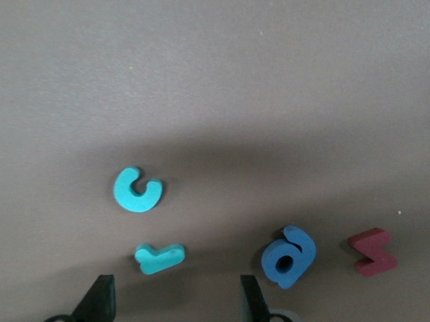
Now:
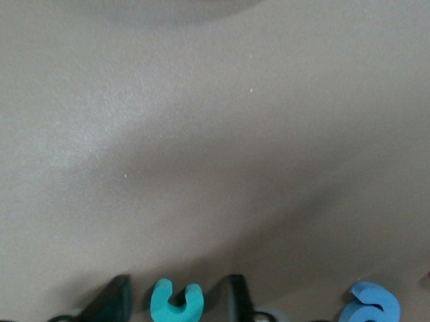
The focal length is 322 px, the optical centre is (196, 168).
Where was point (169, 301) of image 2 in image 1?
[133, 187]
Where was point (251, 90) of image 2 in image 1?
[260, 35]
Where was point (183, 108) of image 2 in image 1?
[199, 30]
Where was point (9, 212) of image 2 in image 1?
[23, 66]
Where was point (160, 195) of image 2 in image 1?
[155, 96]
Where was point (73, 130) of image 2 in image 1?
[99, 14]
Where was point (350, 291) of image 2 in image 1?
[282, 230]
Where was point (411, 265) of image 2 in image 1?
[337, 227]
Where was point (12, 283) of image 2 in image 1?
[7, 128]
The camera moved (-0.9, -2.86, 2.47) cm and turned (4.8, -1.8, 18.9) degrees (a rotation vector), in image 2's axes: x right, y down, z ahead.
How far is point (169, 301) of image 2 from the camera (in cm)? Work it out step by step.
In image 1: (133, 187)
Lens distortion: small
Corrected for the turn = (133, 187) rotated by (-4.8, 1.8, -18.9) degrees = (157, 232)
Parallax in y = 232 - 301 = -69 px
Pixels from centre = 232 - 168 = 64 px
Depth = (focal length * move down - pixels from centre * move ahead) / parallax = (322 * (-2.86) - 64 * 2.47) / (-69) = (-920.92 - 158.08) / (-69) = -1079 / (-69) = 15.6 cm
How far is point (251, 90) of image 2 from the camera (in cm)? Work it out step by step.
In image 1: (260, 35)
Lens distortion: small
Corrected for the turn = (260, 35) rotated by (-4.8, 1.8, -18.9) degrees = (227, 50)
Parallax in y = 50 - 90 = -40 px
Pixels from centre = 50 - 168 = -118 px
Depth = (focal length * move down - pixels from centre * move ahead) / parallax = (322 * (-2.86) - (-118) * 2.47) / (-40) = (-920.92 - (-291.46)) / (-40) = -629.46 / (-40) = 15.7 cm
